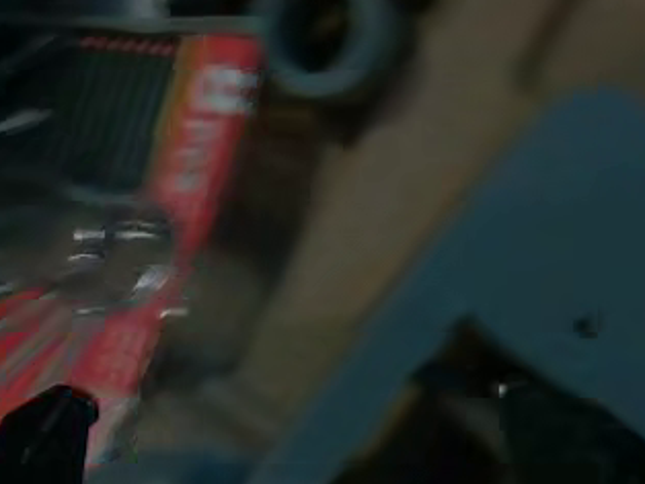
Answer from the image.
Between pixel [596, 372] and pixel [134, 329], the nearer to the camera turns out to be pixel [596, 372].
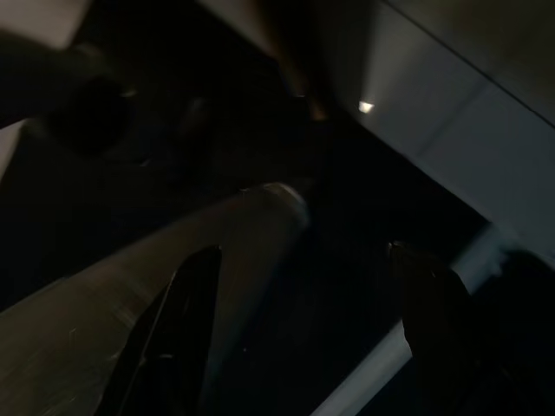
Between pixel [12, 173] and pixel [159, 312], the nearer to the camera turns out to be pixel [159, 312].
